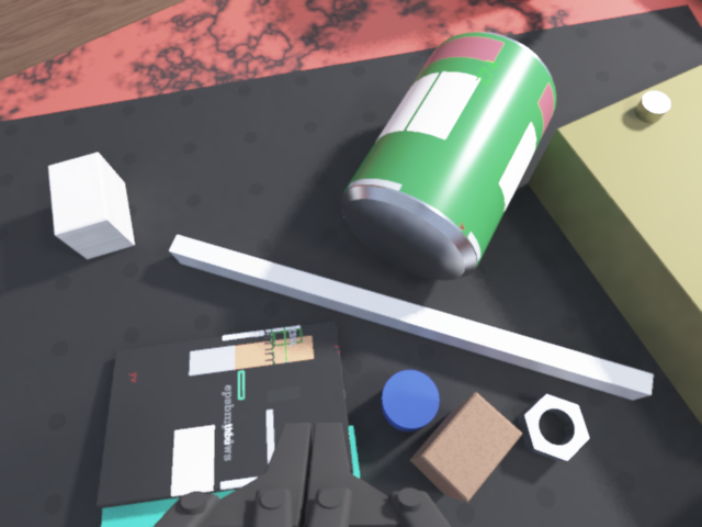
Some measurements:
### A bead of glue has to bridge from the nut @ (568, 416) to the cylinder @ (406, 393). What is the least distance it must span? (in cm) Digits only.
4.1

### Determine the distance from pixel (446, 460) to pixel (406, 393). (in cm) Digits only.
5.2

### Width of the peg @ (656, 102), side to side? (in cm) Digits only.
1.3

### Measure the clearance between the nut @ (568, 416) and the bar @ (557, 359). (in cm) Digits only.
1.3

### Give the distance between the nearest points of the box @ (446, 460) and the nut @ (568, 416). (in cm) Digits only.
1.7

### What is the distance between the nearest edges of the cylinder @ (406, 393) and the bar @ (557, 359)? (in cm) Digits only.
2.3

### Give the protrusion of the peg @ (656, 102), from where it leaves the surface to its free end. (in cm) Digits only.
0.8

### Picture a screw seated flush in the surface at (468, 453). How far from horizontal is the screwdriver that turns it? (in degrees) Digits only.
90

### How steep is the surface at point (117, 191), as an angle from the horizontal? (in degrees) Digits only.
90

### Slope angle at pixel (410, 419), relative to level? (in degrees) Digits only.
0

